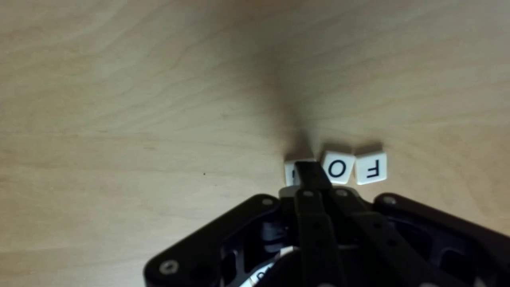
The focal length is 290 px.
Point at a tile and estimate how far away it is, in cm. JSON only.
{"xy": [371, 162], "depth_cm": 17.3}
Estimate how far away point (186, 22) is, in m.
0.14
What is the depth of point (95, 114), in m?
0.15
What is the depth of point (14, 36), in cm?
13.4
